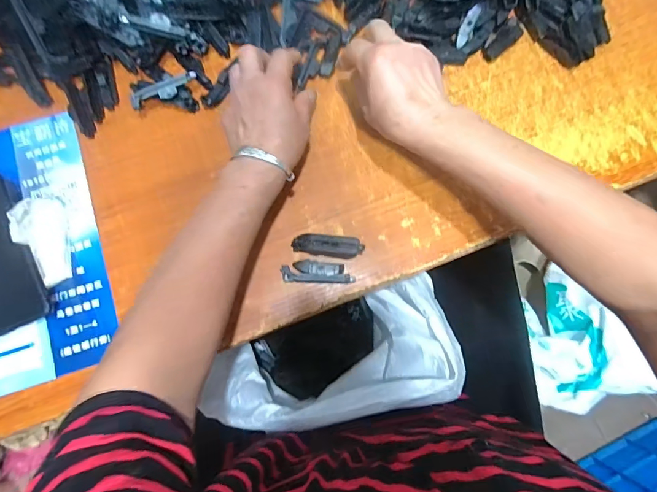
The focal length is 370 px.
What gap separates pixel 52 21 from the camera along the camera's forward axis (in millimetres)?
394

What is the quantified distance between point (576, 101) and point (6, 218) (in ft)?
2.05

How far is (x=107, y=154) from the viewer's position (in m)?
0.42

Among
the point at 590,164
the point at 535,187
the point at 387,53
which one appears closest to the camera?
the point at 535,187

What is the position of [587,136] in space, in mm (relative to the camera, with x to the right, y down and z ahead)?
(292, -124, 417)

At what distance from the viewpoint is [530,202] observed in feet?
0.91

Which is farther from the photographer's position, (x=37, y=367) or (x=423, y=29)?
(x=423, y=29)

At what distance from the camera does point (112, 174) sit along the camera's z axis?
1.347ft

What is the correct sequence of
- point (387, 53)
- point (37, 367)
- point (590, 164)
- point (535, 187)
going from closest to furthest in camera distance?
point (535, 187) → point (387, 53) → point (37, 367) → point (590, 164)

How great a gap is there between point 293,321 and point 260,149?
175mm

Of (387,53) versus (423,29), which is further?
(423,29)

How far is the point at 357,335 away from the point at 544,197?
34.6 cm

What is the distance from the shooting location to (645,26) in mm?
442

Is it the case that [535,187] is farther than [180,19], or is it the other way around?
[180,19]

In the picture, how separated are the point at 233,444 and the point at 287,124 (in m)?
0.38

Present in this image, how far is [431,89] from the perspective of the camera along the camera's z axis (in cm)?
32.1

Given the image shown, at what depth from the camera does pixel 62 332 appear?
0.38 metres

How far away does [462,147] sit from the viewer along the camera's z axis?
299 millimetres

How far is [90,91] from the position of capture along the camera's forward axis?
423 millimetres

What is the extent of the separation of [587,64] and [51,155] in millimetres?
628

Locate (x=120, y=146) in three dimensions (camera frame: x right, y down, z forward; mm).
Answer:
(-236, -113, 418)

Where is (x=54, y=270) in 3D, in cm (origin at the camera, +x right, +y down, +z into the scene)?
(-28.4, 2.5, 38.3)

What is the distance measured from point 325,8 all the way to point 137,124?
264mm
